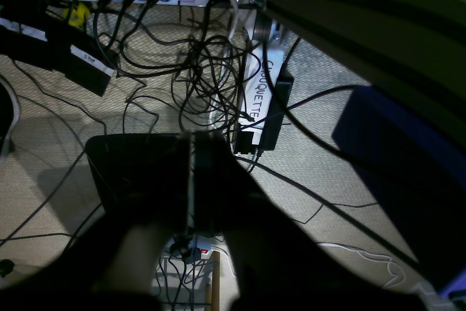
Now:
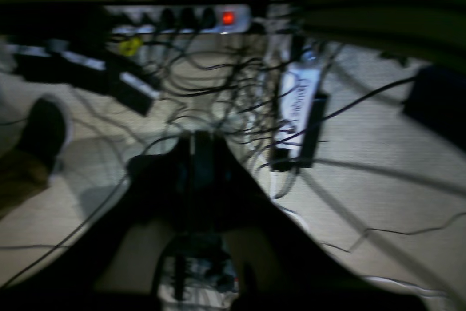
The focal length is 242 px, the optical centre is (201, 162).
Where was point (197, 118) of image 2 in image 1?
[158, 98]
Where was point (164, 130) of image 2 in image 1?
[123, 109]
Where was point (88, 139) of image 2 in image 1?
[39, 117]
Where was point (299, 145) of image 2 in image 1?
[263, 129]
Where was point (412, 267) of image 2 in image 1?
[359, 235]
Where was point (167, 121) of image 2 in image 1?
[126, 100]
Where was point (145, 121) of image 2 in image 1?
[102, 99]
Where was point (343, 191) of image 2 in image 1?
[302, 169]
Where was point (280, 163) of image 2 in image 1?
[244, 145]
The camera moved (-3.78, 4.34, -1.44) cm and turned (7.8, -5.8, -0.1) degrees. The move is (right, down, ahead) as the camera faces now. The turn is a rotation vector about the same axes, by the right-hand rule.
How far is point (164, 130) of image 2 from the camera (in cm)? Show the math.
Same point in image 1: (123, 109)
Lens distortion: small
With the camera's turn undone = (123, 109) rotated by (-7.8, 5.8, 0.1) degrees = (151, 144)
Parallax in y = 144 − 130 = 14 px
Pixels from centre = 144 − 162 = -18 px
Depth = (focal length × move down − pixels from centre × move ahead) ÷ parallax = (242 × 4.34 − (-18) × (-1.44)) ÷ 14 = (1050.28 − 25.92) ÷ 14 = 1024.36 ÷ 14 = 73.2 cm
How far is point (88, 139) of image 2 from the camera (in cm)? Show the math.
Same point in image 1: (39, 117)
Lens distortion: small
With the camera's turn undone = (39, 117) rotated by (-7.8, 5.8, 0.1) degrees = (74, 152)
Parallax in x = 74 − 88 = -14 px
Pixels from centre = 74 − 201 = -127 px
Depth = (focal length × move right − pixels from centre × move ahead) ÷ parallax = (242 × (-3.78) − (-127) × (-1.44)) ÷ (-14) = (-914.76 − 182.88) ÷ (-14) = -1097.64 ÷ (-14) = 78.4 cm
